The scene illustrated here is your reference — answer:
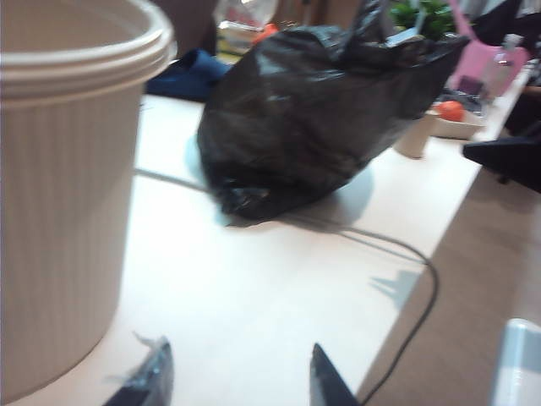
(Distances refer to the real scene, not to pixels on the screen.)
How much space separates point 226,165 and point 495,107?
47.22 inches

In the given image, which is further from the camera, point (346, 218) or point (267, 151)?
point (346, 218)

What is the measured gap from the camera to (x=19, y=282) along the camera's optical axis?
0.214 meters

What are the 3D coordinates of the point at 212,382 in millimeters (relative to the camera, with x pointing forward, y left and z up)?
(327, 55, -151)

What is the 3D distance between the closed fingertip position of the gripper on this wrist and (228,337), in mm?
287

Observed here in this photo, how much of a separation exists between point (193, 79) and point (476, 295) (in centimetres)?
153.1

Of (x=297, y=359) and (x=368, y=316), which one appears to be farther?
(x=368, y=316)

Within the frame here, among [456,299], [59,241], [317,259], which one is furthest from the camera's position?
[456,299]

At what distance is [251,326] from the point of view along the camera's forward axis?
0.382 meters

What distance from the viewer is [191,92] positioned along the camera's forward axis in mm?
789

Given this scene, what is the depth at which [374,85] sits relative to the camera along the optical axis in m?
0.439

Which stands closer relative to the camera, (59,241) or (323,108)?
(59,241)

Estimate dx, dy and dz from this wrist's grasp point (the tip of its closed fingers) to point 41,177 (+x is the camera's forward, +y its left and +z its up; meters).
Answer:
(0.087, 0.102, 0.051)

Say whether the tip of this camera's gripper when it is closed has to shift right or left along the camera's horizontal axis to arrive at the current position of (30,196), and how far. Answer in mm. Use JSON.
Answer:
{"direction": "left", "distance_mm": 109}

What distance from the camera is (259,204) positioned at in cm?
50.3

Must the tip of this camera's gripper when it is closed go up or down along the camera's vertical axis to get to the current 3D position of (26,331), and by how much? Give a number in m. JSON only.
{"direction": "down", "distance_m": 0.043}

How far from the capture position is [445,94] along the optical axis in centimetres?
116.0

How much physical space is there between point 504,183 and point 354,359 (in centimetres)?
286.5

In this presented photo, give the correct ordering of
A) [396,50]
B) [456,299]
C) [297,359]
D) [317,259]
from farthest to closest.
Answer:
1. [456,299]
2. [317,259]
3. [396,50]
4. [297,359]

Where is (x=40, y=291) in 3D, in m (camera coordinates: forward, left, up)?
(0.229, 0.141, -0.052)

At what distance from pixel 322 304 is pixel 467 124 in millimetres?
765

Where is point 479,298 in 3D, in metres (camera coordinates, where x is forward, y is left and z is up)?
(1.683, -0.881, -0.411)

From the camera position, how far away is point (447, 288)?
1682mm

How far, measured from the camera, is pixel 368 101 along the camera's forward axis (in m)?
0.456

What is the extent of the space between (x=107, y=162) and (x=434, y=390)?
1359 mm

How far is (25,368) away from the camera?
264 millimetres

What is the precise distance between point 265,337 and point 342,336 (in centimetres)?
8.3
